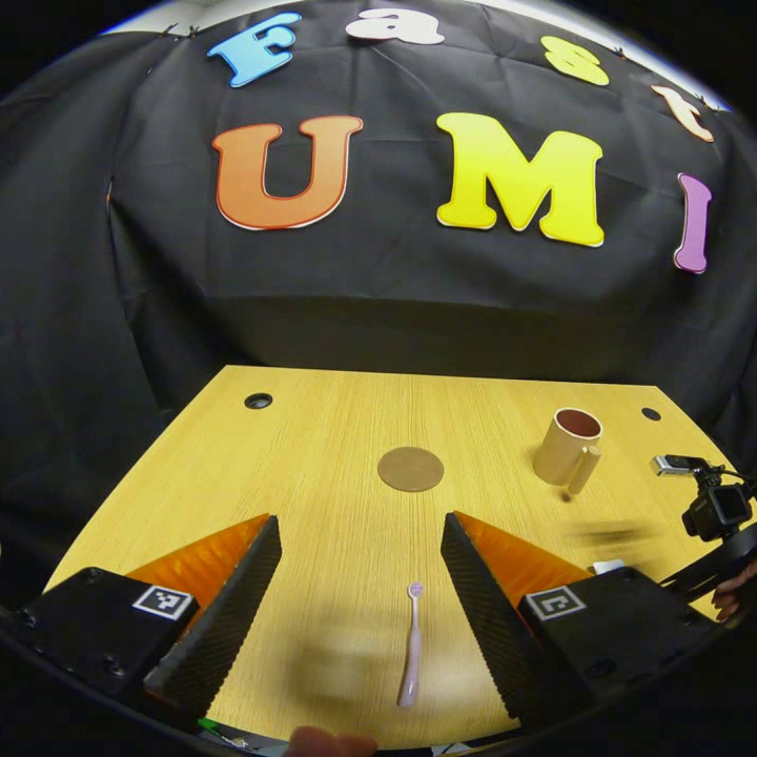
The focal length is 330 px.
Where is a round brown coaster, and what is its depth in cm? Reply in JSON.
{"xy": [410, 469], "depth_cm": 39.3}
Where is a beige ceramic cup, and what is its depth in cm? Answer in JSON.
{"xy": [569, 445], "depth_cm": 32.7}
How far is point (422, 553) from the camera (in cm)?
28.2
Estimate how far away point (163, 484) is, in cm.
34.1
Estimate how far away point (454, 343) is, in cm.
59.7
